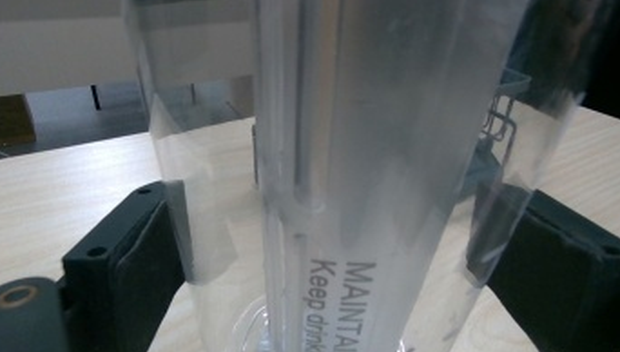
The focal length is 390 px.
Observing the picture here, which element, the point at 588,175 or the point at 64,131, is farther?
the point at 64,131

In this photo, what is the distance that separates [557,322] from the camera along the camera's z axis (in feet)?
0.247

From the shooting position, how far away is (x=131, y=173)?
351 millimetres

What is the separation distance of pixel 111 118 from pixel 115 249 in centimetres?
202.0

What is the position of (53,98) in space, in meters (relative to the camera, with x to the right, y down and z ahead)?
(-1.338, -0.402, 1.991)

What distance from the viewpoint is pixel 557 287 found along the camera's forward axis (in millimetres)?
75

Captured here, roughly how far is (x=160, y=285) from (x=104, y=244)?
19mm

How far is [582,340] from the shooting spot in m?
0.071

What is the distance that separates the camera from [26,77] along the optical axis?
1311mm

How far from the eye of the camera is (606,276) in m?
0.066

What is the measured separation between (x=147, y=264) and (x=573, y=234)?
8.0cm

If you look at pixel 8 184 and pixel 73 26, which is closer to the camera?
pixel 8 184

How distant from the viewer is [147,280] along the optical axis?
7.6 centimetres

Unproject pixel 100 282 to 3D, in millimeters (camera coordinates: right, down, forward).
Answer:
(-35, 18, 64)

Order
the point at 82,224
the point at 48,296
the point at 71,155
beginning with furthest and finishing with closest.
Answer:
the point at 71,155 → the point at 82,224 → the point at 48,296

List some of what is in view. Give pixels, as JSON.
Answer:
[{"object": "see-through container", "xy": [365, 135]}]

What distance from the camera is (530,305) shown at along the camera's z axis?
0.268 ft
